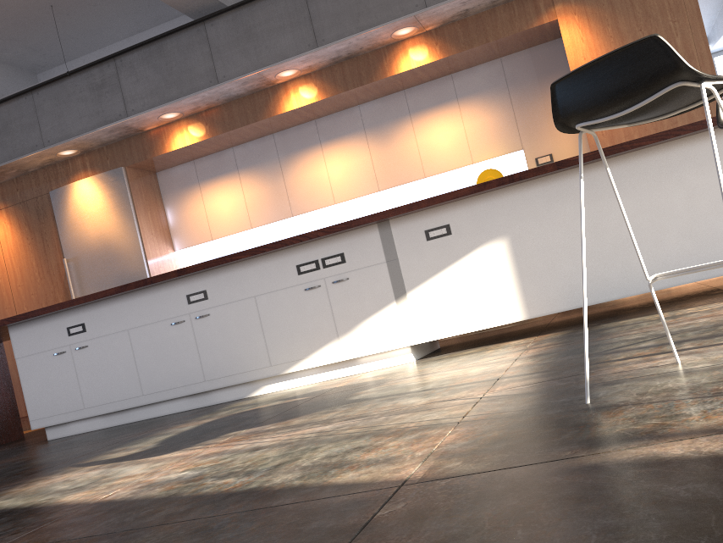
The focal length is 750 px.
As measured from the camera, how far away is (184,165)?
27.0 feet

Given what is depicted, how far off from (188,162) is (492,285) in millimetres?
4706

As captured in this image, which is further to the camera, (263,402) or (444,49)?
(444,49)

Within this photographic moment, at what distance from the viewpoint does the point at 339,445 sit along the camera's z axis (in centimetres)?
220

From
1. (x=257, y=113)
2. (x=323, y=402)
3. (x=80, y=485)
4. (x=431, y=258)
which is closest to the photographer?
(x=80, y=485)

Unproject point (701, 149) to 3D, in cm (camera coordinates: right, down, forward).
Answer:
(189, -68, 418)

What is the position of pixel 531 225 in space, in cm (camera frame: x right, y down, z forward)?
(101, -27, 448)

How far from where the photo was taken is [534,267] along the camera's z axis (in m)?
4.48

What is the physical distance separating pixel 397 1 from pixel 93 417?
4.14 meters

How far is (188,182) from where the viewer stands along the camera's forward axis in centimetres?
822

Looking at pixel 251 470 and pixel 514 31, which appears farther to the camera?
pixel 514 31

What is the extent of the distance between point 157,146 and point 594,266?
4.95 meters

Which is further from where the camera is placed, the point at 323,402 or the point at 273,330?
the point at 273,330

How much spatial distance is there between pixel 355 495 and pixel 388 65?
591cm

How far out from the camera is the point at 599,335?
3608 millimetres

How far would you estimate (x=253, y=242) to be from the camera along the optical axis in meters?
8.25

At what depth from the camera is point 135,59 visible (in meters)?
7.19

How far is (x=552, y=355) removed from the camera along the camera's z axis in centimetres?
322

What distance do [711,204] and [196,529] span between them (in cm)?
360

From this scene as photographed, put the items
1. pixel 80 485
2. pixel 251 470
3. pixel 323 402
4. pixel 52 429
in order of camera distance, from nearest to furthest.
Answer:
pixel 251 470
pixel 80 485
pixel 323 402
pixel 52 429

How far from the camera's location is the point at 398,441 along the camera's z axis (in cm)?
202

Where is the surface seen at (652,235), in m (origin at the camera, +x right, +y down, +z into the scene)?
(1.66, -0.20, 4.27)

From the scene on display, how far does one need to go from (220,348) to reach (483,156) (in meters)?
3.39
